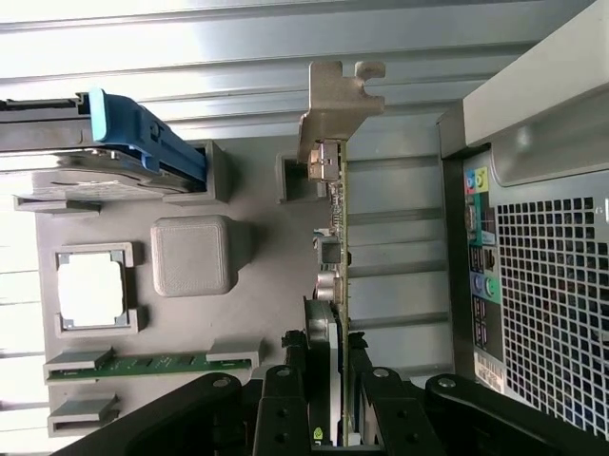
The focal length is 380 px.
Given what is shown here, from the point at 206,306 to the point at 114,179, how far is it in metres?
0.137

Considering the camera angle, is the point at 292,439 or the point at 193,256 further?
the point at 193,256

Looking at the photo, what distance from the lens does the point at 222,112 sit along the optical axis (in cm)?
27.8

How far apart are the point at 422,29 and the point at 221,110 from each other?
0.162 metres

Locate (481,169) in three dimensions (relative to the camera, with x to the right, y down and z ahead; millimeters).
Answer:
(115, -41, 240)

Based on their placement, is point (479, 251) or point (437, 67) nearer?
point (479, 251)

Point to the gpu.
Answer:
(340, 238)

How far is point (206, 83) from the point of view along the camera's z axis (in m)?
0.278

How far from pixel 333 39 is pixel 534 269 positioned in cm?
20.8

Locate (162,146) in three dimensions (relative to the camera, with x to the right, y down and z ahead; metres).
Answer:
(-0.060, -0.037, 0.160)

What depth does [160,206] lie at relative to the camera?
275 millimetres

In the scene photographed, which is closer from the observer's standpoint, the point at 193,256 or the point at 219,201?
the point at 193,256

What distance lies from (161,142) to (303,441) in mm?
130

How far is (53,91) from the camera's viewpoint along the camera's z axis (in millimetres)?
278

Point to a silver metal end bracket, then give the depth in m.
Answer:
(335, 100), 0.115 m

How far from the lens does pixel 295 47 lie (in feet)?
0.909

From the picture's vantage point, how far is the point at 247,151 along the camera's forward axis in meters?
0.275

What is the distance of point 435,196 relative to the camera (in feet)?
0.919

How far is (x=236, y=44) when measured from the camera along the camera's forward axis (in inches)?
10.90
